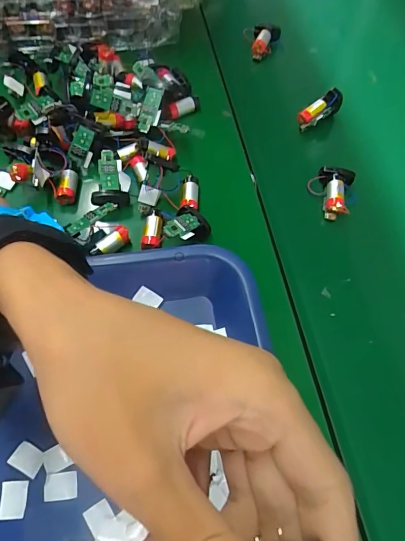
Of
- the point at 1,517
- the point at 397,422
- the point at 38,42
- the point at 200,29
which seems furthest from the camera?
the point at 200,29

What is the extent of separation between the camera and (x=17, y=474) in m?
0.240

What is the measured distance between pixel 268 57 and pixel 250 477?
0.482 meters

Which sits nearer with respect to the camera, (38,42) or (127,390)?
(127,390)

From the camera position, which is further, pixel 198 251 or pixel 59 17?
pixel 59 17

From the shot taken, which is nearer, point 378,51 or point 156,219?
point 156,219

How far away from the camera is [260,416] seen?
0.390 feet

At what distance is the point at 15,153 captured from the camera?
13.79 inches

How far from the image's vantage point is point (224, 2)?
1.944 ft

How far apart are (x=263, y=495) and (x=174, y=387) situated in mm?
54

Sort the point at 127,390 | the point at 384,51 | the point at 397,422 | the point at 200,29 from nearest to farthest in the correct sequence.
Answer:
the point at 127,390 → the point at 397,422 → the point at 200,29 → the point at 384,51

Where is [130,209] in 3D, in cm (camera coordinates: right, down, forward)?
(-6.7, -5.7, 35.8)

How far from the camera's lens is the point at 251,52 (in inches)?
18.10

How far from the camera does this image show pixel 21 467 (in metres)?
0.242

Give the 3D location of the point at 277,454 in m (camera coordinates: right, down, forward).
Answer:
(0.025, 0.060, 0.125)

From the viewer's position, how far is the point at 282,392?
12.3 cm

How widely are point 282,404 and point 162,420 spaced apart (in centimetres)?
3.8

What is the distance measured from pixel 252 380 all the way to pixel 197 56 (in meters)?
0.554

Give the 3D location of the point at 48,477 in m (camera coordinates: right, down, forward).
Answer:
(-0.096, 0.129, 0.238)

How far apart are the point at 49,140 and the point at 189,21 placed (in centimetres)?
30.5

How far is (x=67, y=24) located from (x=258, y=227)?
0.984 feet

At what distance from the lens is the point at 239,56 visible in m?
0.469

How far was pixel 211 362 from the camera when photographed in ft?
0.409
